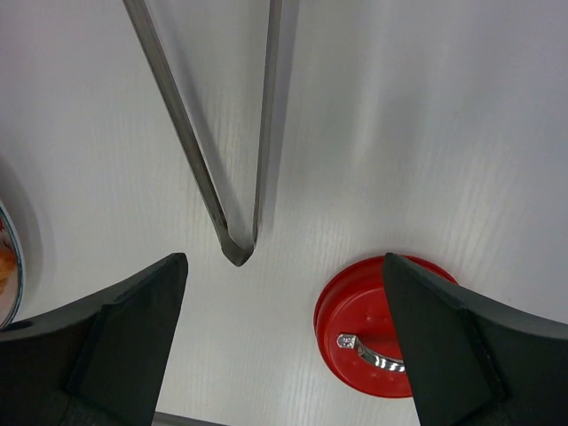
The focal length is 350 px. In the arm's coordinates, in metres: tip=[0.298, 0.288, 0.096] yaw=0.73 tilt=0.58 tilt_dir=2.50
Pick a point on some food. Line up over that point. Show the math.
Food: at (6, 256)
Spot straight below the gripper: (301, 207)
Error right in the picture ≈ -0.202 m
Error up in the picture ≈ -0.032 m
Picture right, in the arm's axes = (cos(yaw), sin(yaw)) = (cos(0.73), sin(0.73)) = (0.745, 0.667)
Picture up, in the arm's axes = (-sin(yaw), cos(yaw)) = (-0.667, 0.745)
Move = error right * picture right + error up * picture up = -0.202 * (0.745, 0.667) + (-0.032) * (-0.667, 0.745) = (-0.129, -0.159) m
Target = tip + move = (0.298, 0.288) + (-0.129, -0.159) = (0.169, 0.129) m
Distance to move = sqrt((-0.129)^2 + (-0.159)^2) = 0.205 m
Already lined up (within 0.02 m)? 0.205 >= 0.02, so no
